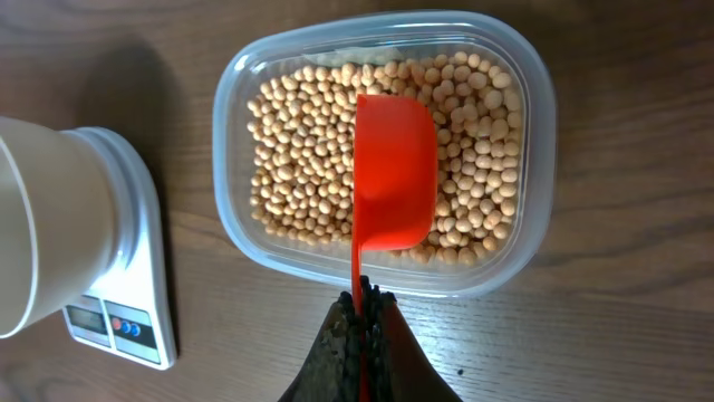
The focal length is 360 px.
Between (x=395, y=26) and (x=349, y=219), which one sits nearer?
(x=395, y=26)

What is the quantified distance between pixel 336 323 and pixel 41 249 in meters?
0.241

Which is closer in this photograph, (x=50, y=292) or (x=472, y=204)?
(x=472, y=204)

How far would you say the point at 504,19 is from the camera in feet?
0.630

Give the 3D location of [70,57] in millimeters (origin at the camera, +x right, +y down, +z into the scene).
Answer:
(-280, -140, 354)

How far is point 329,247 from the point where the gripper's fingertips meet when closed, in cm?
9.5

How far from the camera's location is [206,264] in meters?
0.308

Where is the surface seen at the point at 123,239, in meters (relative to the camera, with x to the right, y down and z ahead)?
(-0.188, 0.033, 0.293)

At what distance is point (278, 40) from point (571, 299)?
202mm

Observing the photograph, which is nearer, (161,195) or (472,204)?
(472,204)

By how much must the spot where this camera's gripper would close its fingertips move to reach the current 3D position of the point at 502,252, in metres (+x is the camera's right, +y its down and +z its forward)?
(0.060, -0.013, 0.050)

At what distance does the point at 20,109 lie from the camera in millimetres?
405

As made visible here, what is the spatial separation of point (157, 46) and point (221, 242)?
0.174m

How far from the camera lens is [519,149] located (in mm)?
145

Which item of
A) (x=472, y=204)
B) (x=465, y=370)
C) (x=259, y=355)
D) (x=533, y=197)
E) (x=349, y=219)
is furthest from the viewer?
(x=259, y=355)

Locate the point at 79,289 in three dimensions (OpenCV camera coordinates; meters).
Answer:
(-0.211, 0.070, 0.276)

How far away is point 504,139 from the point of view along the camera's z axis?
0.150 metres

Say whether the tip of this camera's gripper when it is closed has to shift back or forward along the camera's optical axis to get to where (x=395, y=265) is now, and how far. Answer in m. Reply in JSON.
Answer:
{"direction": "forward", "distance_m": 0.076}

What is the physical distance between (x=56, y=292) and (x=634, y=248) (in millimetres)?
356

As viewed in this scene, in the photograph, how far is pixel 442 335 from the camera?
0.227 meters

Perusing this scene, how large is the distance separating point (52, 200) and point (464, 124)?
26.1 centimetres

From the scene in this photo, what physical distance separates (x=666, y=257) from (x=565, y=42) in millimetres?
117

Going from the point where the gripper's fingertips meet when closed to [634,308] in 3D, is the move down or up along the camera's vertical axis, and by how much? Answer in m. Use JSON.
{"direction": "down", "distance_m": 0.021}

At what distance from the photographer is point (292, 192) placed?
198mm

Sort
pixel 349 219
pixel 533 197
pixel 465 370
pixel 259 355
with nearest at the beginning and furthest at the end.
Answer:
pixel 533 197 → pixel 349 219 → pixel 465 370 → pixel 259 355

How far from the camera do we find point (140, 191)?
301 millimetres

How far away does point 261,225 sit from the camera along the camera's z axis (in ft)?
0.654
